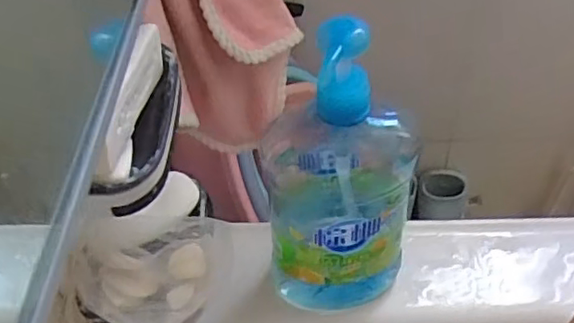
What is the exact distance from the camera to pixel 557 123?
117.0 centimetres

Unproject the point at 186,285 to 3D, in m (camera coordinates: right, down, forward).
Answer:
(-0.070, 0.087, 0.429)

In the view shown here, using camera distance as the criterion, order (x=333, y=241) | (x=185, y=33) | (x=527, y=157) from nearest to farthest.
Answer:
(x=333, y=241), (x=185, y=33), (x=527, y=157)

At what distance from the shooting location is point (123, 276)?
0.425 meters

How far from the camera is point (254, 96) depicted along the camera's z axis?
59.0 cm

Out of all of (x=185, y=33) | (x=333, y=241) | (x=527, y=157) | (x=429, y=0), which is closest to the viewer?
(x=333, y=241)

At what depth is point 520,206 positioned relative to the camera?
1.295 meters

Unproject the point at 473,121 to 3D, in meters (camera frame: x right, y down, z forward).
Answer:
(0.360, -0.077, 1.178)

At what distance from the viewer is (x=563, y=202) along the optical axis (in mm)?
1280

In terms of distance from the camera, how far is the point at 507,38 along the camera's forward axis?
3.475 feet

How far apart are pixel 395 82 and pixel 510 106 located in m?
0.230

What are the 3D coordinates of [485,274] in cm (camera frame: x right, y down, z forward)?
(18.4, 10.4, 56.4)

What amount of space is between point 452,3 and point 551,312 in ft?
2.002

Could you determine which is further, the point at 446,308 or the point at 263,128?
the point at 263,128

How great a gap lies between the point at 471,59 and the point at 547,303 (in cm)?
63.9

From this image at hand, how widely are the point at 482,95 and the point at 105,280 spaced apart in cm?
89.9

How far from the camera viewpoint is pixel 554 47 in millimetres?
1063

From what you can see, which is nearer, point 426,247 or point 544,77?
point 426,247

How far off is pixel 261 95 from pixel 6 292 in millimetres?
315

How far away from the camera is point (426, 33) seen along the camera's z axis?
41.64 inches

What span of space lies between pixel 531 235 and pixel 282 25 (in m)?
0.308

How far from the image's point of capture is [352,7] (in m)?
0.994
